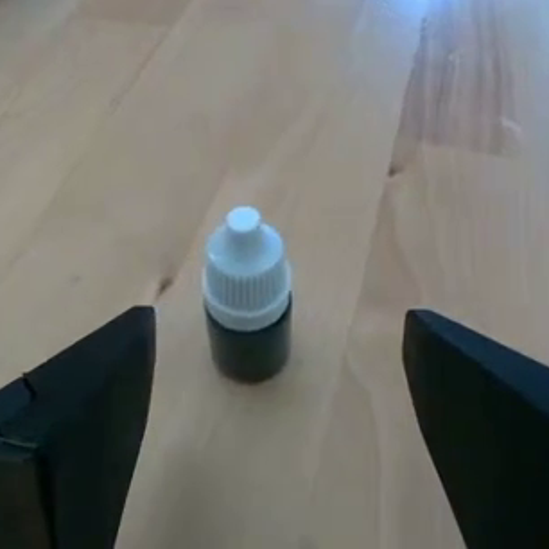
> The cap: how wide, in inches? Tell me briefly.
About 0.6 inches.
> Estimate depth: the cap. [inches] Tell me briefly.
That's 4.2 inches.
